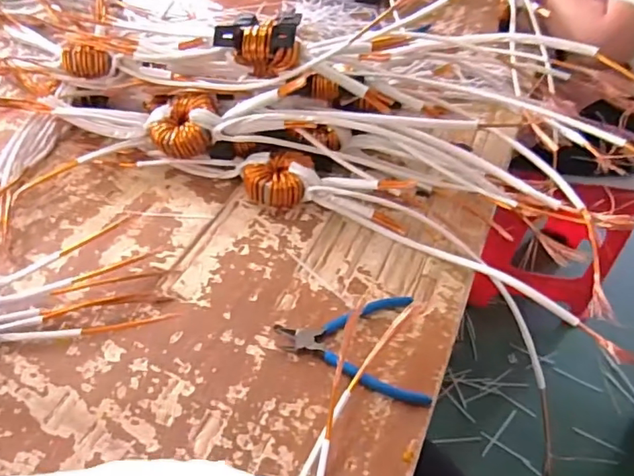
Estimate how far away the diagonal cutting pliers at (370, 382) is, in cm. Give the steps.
Edge pixels: (273, 326), (431, 403)
Physical span across the line of sight: about 17.7 cm
Span in the image = sqrt((431 - 273)^2 + (403 - 326)^2) = 176 px
Focal length: about 510 px
Depth = focal length * physical span / span in the image = 510 * 17.7 / 176 = 51.3 cm
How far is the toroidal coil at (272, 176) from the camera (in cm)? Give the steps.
Edge pixels: (242, 169), (313, 169)
Physical span across the line of sight: about 9.2 cm
Span in the image = 313 - 242 = 71 px
Depth = focal length * physical span / span in the image = 510 * 9.2 / 71 = 66.1 cm
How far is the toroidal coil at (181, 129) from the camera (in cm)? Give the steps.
Edge pixels: (147, 133), (209, 133)
Physical span across the line of sight: about 8.1 cm
Span in the image = 209 - 147 = 62 px
Depth = focal length * physical span / span in the image = 510 * 8.1 / 62 = 66.6 cm
